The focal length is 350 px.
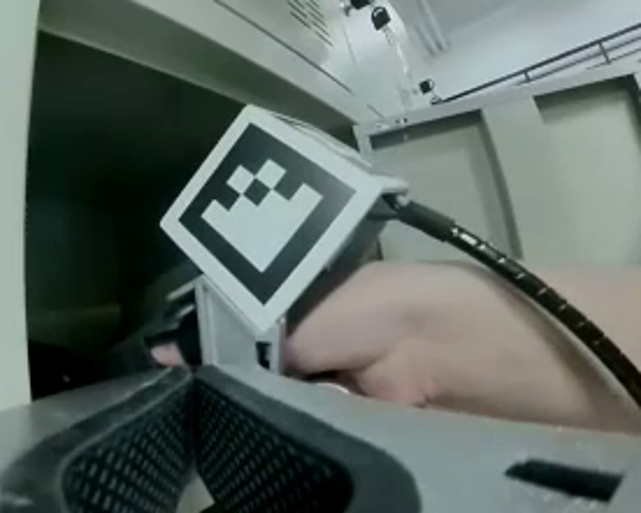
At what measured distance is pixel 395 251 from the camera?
11.54 inches

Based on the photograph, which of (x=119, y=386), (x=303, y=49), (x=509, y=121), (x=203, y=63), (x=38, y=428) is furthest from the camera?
(x=509, y=121)

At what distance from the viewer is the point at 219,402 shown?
0.314 ft

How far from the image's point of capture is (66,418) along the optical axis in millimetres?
66

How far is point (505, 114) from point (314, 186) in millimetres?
219

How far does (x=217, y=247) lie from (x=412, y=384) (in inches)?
4.04

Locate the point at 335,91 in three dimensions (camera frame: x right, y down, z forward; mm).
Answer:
(17, -123, 255)

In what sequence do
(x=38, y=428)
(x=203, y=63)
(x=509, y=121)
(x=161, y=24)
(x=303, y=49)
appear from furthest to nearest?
(x=509, y=121), (x=303, y=49), (x=203, y=63), (x=161, y=24), (x=38, y=428)

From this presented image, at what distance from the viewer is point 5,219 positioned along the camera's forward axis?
0.218ft

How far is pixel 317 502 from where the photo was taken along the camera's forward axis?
0.240ft

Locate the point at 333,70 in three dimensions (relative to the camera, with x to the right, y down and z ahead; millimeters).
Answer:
(17, -145, 263)

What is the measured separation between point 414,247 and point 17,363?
26.9 cm

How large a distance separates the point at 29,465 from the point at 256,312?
0.083 m

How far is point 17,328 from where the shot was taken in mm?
73

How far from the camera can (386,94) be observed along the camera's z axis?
404 mm

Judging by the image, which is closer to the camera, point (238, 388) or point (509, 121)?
point (238, 388)

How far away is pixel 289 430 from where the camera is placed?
0.080 meters

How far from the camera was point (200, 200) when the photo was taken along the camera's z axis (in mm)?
132

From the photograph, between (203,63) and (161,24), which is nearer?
(161,24)

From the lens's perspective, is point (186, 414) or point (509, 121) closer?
point (186, 414)

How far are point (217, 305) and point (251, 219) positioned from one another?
3.6cm

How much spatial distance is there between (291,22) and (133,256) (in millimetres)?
391

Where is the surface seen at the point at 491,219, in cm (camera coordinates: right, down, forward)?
(13.0, -2.5, 27.5)
